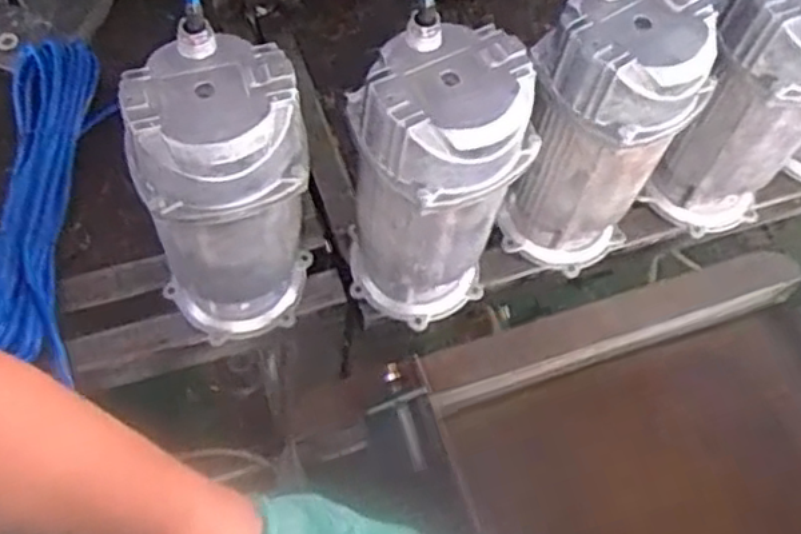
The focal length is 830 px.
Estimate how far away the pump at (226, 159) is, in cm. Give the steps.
Edges: (193, 18), (251, 338)
Real size ≈ 27.2 cm
Apparent size = √((251 − 193)² + (338 − 18)²) = 325 px
Depth = focal length × real size ÷ apparent size = 830 × 27.2 ÷ 325 = 69.5 cm
